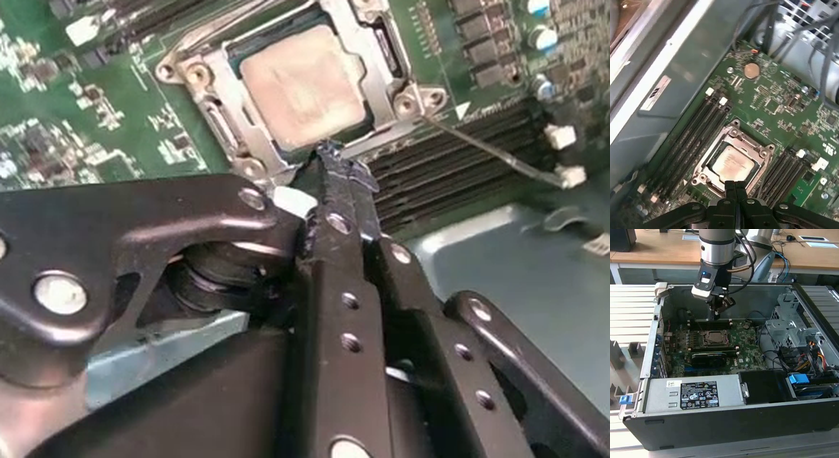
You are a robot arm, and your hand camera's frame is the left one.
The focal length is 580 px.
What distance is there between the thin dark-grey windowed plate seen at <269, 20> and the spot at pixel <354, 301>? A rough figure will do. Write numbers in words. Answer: fifteen centimetres
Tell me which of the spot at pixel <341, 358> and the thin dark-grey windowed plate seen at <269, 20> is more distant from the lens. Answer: the thin dark-grey windowed plate seen at <269, 20>
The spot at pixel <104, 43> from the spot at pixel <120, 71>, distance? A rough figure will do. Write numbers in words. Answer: two centimetres
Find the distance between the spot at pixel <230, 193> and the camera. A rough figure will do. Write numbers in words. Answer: eleven centimetres
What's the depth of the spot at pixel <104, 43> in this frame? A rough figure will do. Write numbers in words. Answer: twenty-one centimetres
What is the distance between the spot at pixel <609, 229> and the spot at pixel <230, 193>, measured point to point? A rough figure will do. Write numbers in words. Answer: eighteen centimetres
